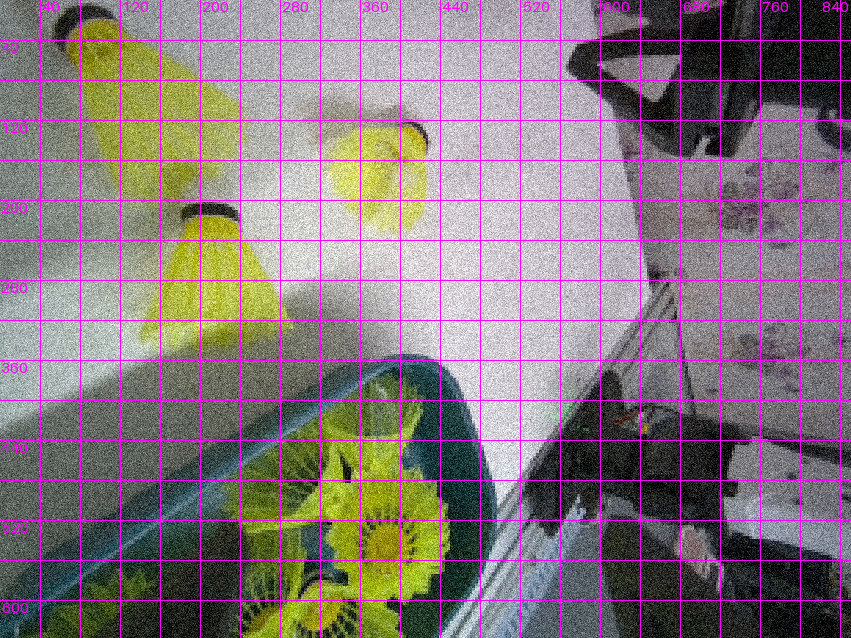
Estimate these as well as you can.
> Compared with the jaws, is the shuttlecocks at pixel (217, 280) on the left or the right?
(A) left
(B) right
(A) left
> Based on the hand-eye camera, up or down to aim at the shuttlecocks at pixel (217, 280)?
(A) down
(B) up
(B) up
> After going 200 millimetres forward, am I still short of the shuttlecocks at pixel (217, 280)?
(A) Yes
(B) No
(B) No
